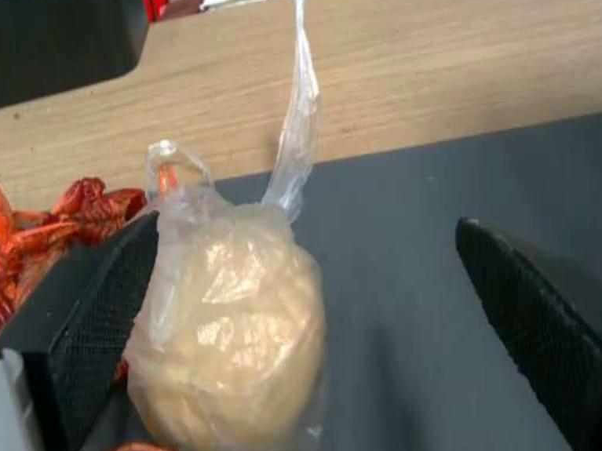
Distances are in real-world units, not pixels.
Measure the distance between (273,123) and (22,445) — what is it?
9.50 inches

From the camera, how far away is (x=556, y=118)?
24.6 centimetres

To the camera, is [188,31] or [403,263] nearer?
[403,263]

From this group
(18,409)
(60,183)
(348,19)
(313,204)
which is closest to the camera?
(18,409)

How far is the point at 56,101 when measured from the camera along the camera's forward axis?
0.353 meters

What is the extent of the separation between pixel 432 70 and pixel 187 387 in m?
0.257

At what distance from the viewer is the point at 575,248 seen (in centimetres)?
18.9

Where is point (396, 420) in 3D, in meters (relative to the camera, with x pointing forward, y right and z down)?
(0.154, 0.037, 0.057)

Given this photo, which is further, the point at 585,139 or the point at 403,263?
the point at 585,139

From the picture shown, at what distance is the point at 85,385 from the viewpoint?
0.078m

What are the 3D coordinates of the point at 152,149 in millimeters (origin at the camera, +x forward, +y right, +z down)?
(282, -114, -44)

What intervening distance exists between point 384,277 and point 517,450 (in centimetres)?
7.4

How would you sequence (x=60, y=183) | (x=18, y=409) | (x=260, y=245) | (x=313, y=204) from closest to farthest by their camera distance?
1. (x=18, y=409)
2. (x=260, y=245)
3. (x=313, y=204)
4. (x=60, y=183)

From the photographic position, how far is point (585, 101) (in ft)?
0.826

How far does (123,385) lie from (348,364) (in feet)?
0.324

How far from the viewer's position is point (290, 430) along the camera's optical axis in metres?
0.145

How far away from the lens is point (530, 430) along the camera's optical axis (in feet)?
0.482

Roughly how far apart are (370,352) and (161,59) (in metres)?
0.318

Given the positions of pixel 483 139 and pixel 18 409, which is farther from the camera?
pixel 483 139

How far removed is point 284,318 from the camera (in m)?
0.142

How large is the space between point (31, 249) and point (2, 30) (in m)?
0.229

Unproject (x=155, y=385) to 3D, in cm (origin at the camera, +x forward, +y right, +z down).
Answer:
(13.1, -5.1, 4.2)

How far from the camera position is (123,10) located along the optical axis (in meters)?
0.351
